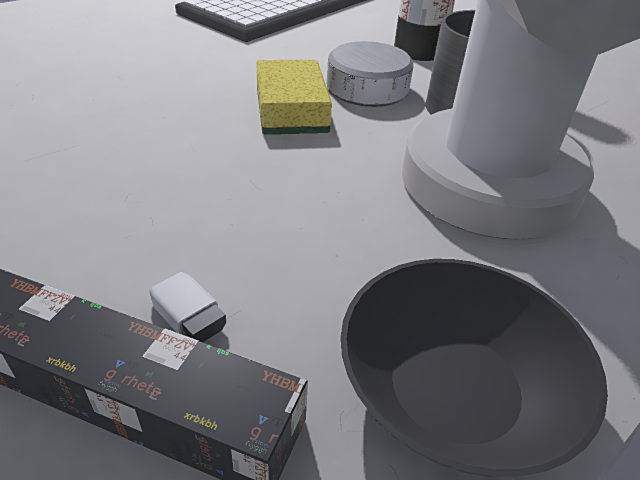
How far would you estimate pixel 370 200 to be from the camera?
0.401 m

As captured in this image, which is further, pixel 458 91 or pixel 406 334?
pixel 458 91

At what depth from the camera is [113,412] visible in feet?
0.770

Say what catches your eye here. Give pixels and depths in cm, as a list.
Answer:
- plug (188, 307): 29.5 cm
- bowl (473, 368): 28.5 cm

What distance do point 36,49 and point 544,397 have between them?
0.600 metres

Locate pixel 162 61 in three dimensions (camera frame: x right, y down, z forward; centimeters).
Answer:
(-17.0, -19.3, 57.1)

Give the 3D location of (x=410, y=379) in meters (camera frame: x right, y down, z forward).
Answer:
(0.048, 0.073, 0.278)

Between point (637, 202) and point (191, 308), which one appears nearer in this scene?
point (191, 308)

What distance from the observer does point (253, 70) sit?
56.5 centimetres

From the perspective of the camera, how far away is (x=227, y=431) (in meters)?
0.218

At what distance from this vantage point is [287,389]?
0.767 ft

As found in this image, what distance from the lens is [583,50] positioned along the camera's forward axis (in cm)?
29.4

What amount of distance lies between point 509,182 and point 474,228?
3.9 cm

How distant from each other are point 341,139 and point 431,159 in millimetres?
108

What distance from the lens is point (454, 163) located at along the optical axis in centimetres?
38.1

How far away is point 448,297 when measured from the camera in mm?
306

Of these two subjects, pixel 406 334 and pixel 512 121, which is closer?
pixel 406 334

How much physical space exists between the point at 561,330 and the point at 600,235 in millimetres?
140
